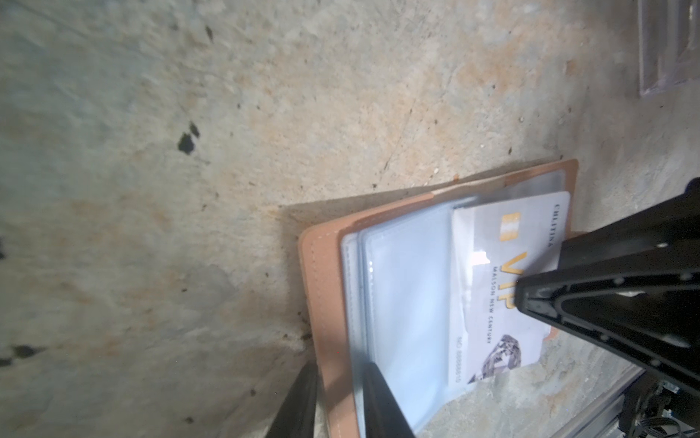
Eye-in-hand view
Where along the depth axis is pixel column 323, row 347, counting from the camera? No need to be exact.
Approx. 0.09 m
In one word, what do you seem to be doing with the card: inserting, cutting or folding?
Inserting
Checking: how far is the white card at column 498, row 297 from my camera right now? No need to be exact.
Approx. 0.13 m
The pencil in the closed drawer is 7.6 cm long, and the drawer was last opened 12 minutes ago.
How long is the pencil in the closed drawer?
7.6 cm
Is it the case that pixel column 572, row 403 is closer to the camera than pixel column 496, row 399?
No
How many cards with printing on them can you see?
Just one
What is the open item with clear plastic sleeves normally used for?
It is used for holding and protecting cards.
